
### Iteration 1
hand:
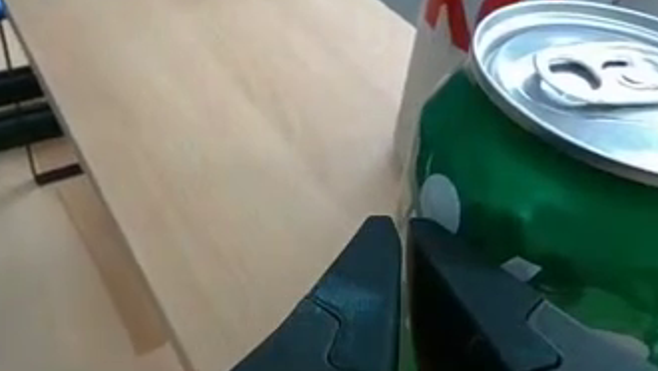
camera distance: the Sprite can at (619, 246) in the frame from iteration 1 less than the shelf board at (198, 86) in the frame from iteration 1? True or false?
true


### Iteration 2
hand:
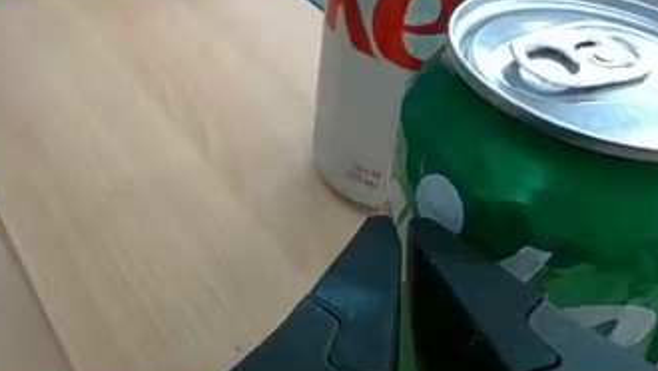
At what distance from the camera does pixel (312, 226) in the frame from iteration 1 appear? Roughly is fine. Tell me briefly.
It's roughly 243 mm from the lens.


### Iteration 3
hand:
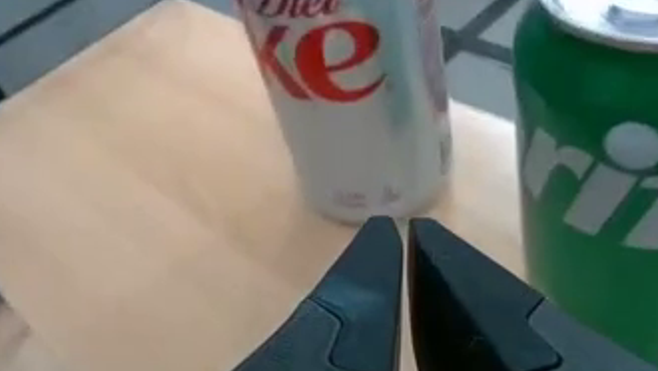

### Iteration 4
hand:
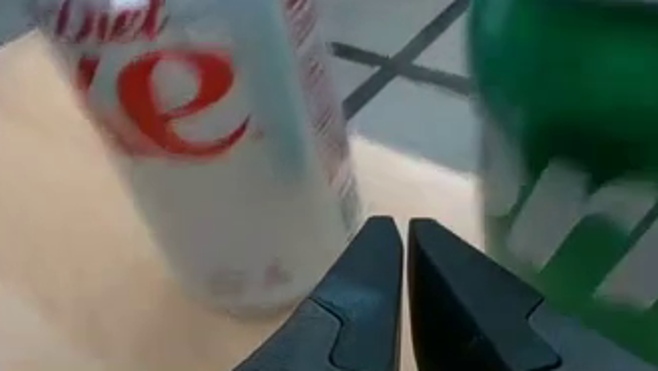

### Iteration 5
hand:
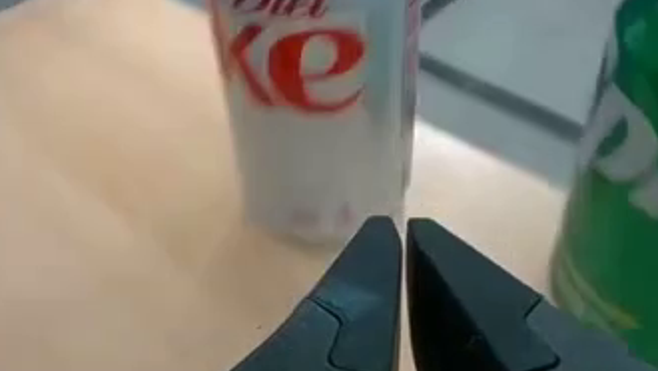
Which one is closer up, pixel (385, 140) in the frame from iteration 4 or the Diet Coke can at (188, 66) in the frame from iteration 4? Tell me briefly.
Should be the Diet Coke can at (188, 66) in the frame from iteration 4.

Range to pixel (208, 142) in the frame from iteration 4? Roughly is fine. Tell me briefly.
I'd say 150 mm.

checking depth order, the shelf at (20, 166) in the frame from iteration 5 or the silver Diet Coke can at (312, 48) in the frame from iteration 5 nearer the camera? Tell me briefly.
The silver Diet Coke can is closer to the camera.

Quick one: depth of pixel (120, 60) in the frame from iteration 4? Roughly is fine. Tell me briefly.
Somewhere near 133 mm.

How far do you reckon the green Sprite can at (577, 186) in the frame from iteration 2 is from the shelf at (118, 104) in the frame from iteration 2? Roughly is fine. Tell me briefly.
Looks like 239 mm.

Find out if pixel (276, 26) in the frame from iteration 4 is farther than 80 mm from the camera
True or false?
true

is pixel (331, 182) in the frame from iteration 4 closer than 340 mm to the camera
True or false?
true

